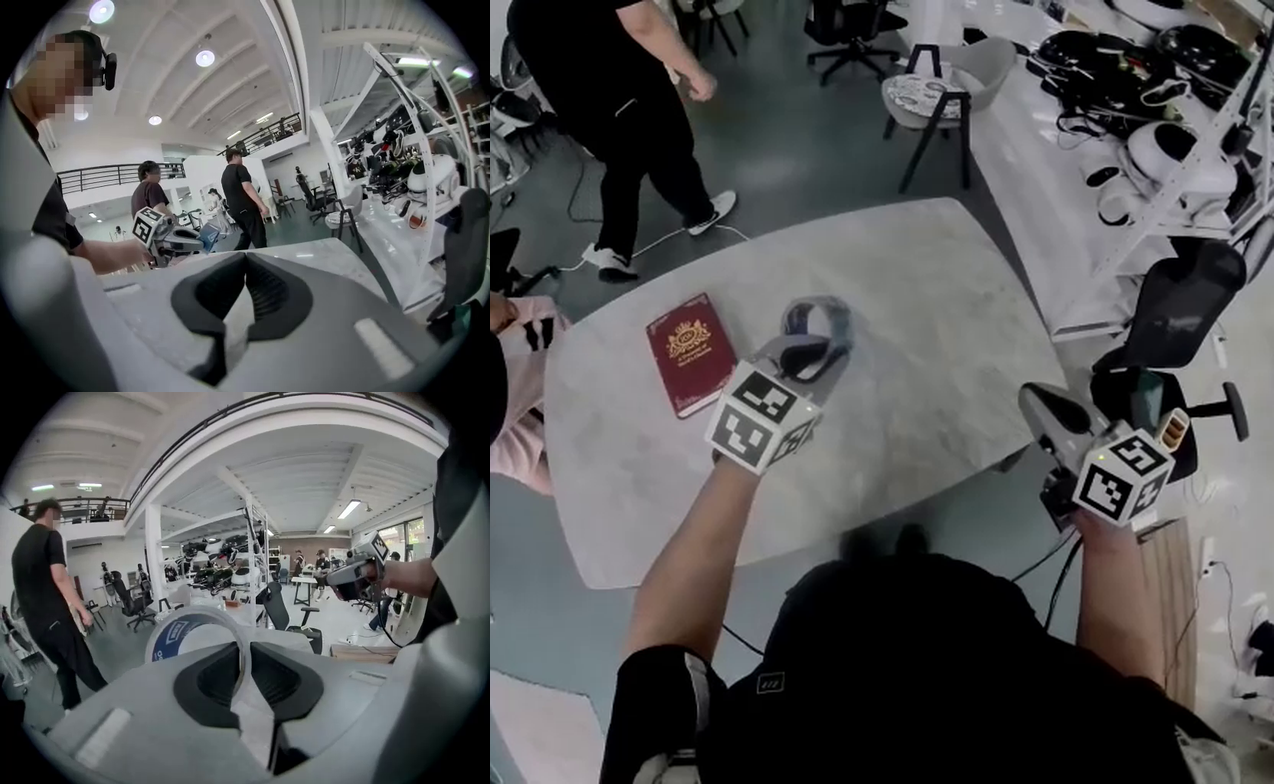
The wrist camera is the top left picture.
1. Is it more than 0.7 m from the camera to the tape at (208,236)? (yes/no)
no
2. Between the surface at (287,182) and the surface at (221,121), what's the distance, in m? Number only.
5.870
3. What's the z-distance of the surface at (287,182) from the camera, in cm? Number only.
536.7
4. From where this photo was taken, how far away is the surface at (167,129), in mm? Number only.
5487
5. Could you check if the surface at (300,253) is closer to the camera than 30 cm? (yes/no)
no
